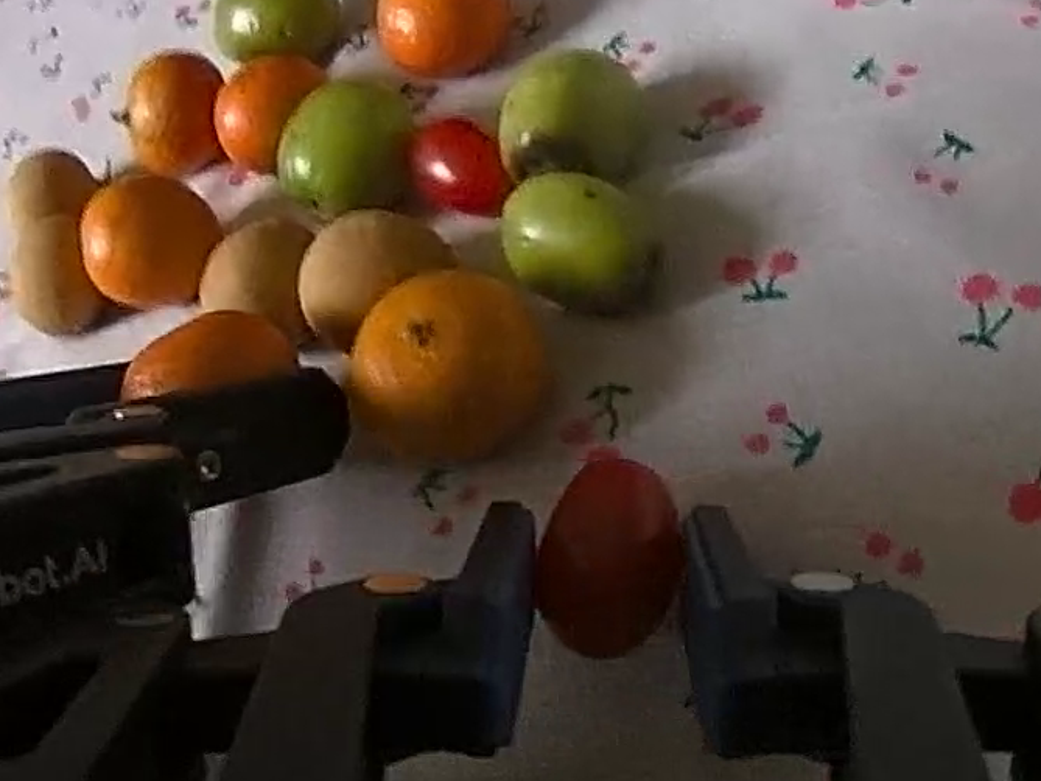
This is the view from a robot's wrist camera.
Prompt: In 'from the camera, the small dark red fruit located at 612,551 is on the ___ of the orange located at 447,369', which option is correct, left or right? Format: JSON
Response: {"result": "right"}

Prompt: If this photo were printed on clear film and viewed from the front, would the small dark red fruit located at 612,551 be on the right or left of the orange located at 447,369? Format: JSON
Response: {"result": "right"}

